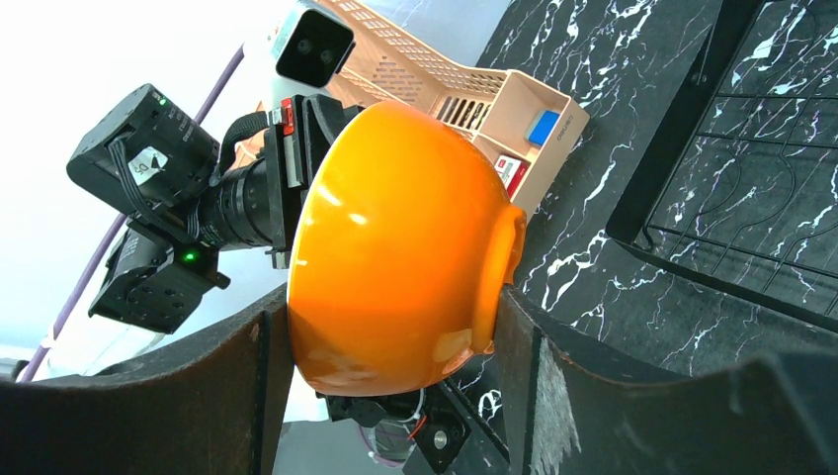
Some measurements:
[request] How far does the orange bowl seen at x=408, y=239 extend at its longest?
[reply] ~94 mm
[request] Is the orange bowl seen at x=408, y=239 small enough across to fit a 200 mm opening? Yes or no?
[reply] yes
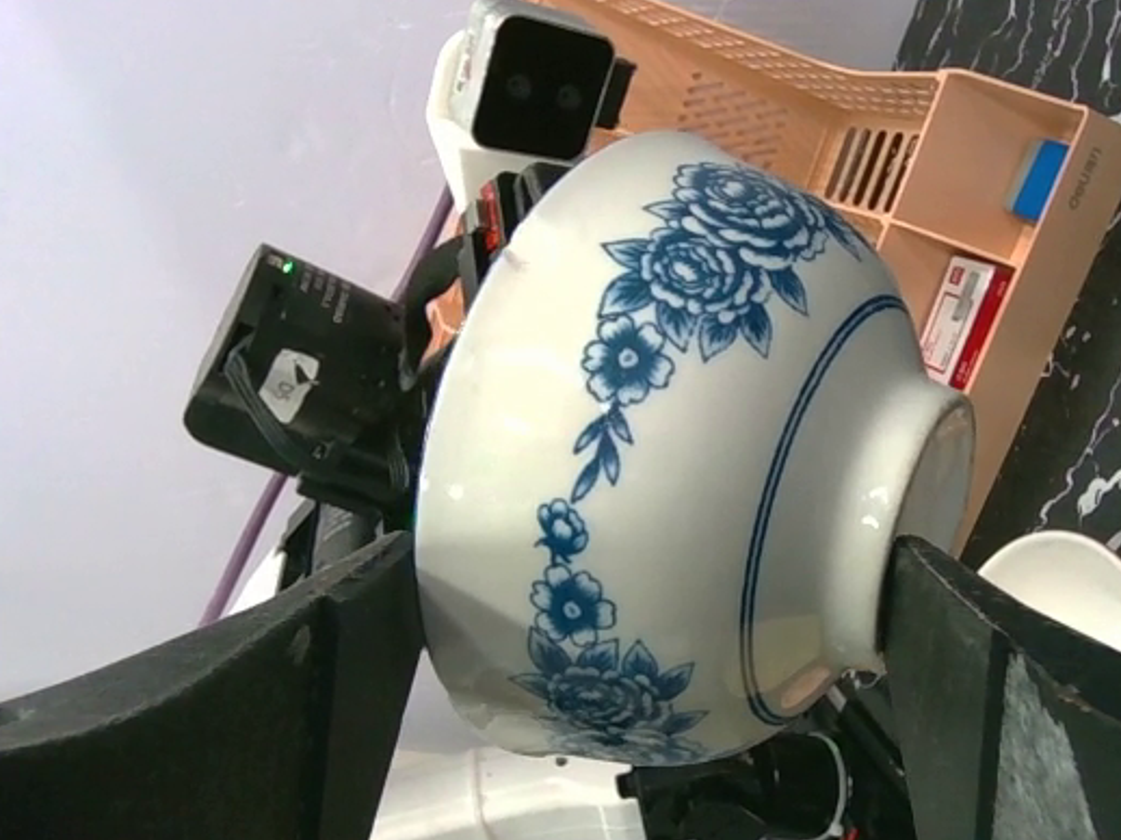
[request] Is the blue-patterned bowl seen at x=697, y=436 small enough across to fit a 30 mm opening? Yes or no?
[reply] no
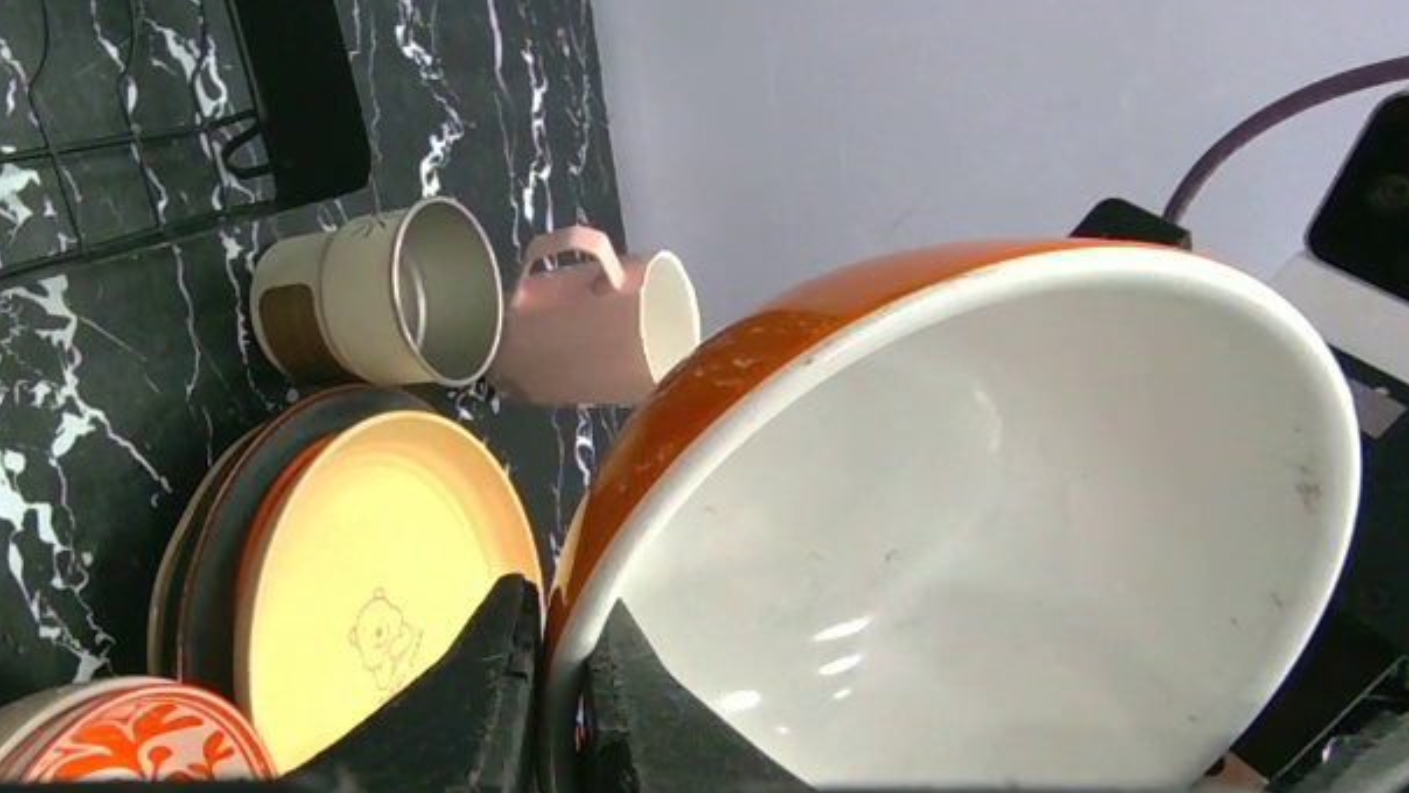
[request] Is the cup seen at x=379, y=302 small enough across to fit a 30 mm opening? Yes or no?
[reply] no
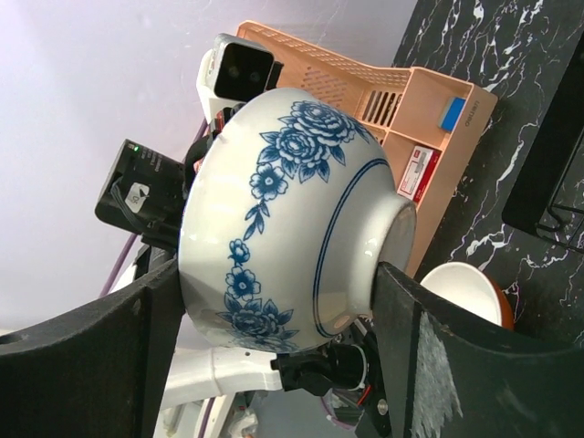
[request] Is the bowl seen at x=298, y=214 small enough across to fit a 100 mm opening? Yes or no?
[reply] yes
